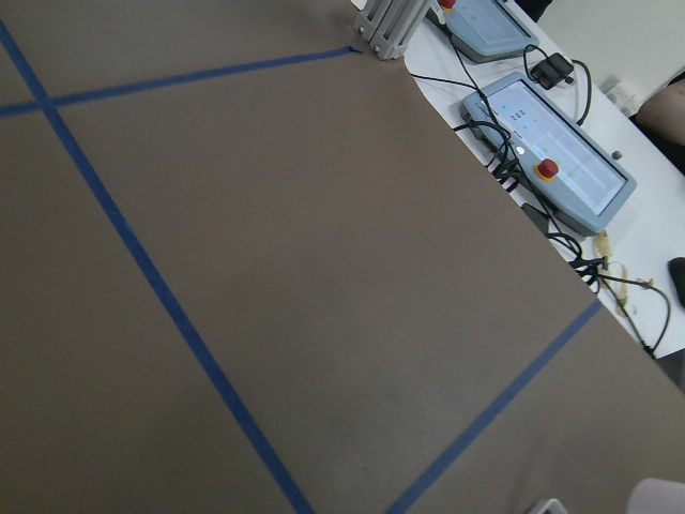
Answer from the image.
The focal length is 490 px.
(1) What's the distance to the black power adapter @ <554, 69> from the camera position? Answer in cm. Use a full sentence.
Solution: As far as I can tell, the black power adapter @ <554, 69> is 100.2 cm from the camera.
